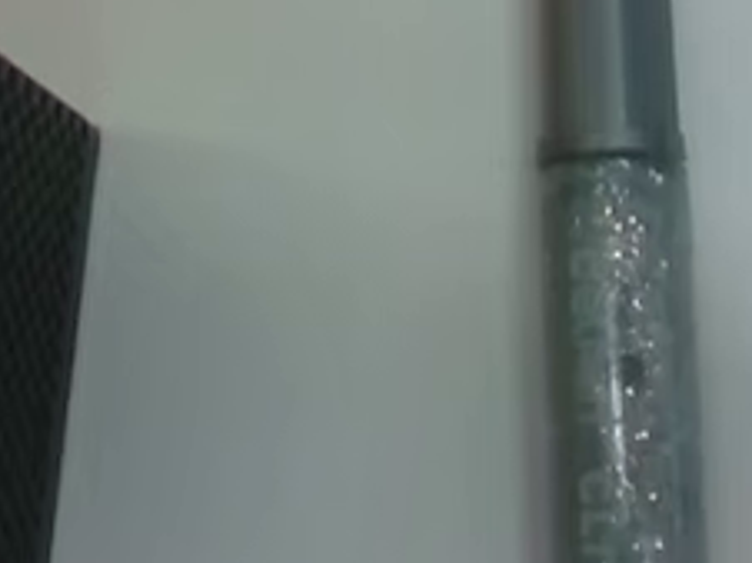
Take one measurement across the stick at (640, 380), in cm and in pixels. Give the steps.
True size ≈ 1.3 cm
Edge pixels: (553, 386), (693, 378)
Size in pixels = √((693 - 553)² + (386 - 378)²) = 140 px
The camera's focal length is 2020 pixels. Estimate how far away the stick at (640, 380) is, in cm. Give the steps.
Depth = focal length · true size / size in pixels = 2020 · 1.3 / 140 = 18.8 cm
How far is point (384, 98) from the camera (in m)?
0.206
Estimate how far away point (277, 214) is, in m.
0.206
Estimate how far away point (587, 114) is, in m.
0.191
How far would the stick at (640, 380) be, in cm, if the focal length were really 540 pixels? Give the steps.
Depth = focal length · true size / size in pixels = 540 · 1.3 / 140 = 5.0 cm
